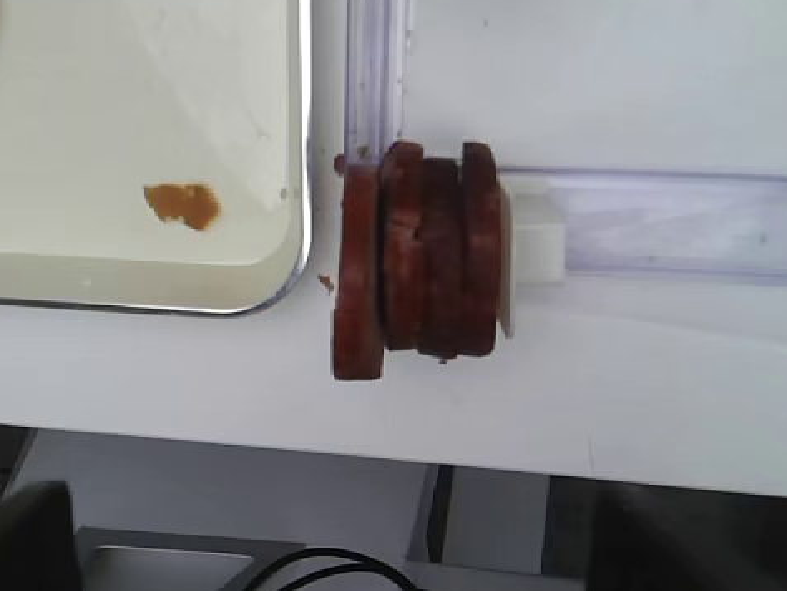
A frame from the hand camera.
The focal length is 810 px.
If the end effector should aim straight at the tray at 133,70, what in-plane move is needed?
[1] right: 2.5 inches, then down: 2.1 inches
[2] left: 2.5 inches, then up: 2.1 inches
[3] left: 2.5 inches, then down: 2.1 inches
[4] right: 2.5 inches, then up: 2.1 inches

2

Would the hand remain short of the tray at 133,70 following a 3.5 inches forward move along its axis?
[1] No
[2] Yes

2

